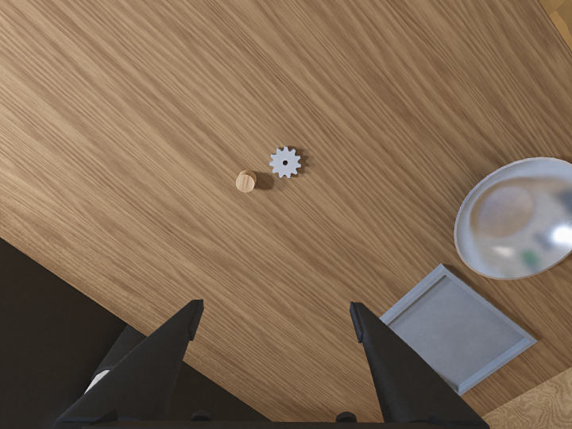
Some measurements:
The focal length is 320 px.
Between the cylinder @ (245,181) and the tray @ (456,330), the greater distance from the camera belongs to the tray.
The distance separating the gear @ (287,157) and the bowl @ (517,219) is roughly 0.31 m.
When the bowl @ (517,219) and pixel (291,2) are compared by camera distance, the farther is the bowl @ (517,219).
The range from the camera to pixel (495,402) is 0.55 m.
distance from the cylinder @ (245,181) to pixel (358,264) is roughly 0.20 m
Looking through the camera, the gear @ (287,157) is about 0.39 m away.
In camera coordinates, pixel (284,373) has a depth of 0.53 m.
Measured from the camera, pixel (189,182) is 0.41 m away.
